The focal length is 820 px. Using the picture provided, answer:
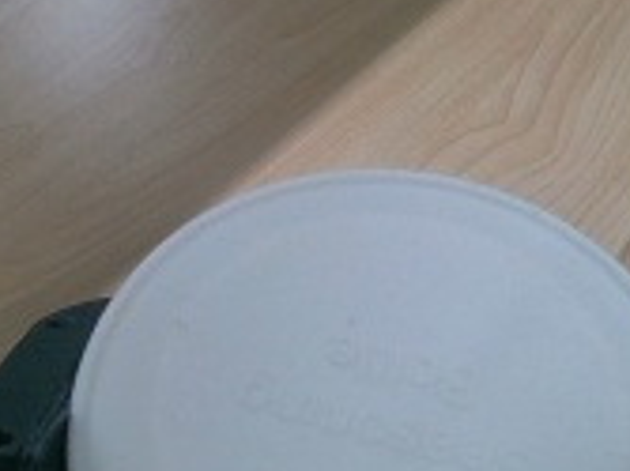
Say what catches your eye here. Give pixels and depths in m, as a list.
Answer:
- jar [394,457]: 0.082 m

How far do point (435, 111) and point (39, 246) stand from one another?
24.1 centimetres

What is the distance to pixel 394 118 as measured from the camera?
1.620 feet

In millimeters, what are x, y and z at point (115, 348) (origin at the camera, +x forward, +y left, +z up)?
(88, 22, -12)

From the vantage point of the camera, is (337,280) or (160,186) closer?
(337,280)

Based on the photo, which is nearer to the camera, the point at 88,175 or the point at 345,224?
the point at 345,224

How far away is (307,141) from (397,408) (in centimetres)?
40.1

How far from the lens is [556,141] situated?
0.49m

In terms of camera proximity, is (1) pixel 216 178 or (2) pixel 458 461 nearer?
(2) pixel 458 461

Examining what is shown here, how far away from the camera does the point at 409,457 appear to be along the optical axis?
0.270ft

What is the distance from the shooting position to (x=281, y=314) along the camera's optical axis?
3.57 inches

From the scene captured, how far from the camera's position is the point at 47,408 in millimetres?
81

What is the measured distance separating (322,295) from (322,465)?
0.064 feet

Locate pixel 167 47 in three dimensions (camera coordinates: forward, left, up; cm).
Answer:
(52.0, 9.3, 11.7)

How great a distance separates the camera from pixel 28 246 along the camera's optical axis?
42.4 cm

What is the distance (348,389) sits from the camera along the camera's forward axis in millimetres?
86

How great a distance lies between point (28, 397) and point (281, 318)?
0.092ft

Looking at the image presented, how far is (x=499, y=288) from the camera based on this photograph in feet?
0.31
